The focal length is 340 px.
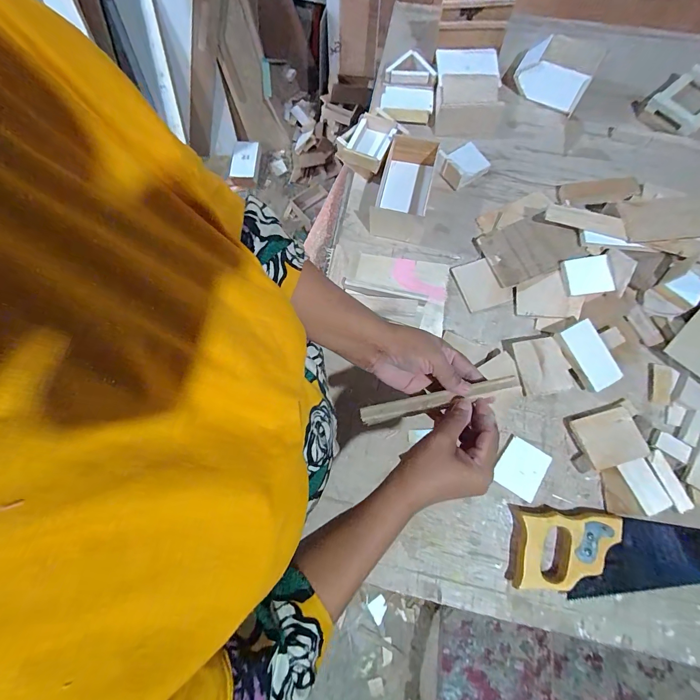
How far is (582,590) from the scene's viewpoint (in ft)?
1.489

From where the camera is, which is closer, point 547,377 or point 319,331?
point 319,331

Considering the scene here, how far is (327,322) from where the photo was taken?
35.7cm

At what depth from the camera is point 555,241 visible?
55.7cm

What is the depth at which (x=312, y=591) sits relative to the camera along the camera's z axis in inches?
11.37

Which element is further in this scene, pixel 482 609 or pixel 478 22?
pixel 478 22

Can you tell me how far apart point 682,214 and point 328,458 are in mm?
665

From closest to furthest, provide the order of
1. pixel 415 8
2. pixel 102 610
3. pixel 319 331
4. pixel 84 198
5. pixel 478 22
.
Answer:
pixel 102 610, pixel 84 198, pixel 319 331, pixel 478 22, pixel 415 8

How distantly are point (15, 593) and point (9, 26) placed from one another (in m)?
0.229

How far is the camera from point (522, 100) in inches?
26.35

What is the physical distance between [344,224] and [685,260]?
1.794ft

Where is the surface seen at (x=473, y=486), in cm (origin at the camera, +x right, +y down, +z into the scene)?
(11.4, 12.5, 31.5)

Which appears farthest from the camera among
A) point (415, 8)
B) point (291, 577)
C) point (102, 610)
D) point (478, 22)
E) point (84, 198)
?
point (415, 8)

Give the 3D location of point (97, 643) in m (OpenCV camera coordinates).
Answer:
(-0.103, 0.120, 0.140)

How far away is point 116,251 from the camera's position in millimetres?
168

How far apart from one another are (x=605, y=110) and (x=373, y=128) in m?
0.458

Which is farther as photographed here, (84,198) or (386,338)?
(386,338)

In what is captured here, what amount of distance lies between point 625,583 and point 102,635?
23.23 inches

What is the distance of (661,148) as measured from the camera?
63.0 centimetres

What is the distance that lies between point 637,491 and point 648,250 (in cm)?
36.8

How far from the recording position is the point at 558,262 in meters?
0.551

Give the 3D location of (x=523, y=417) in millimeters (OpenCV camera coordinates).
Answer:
(264, 103, 520)

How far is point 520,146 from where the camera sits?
64.4 centimetres
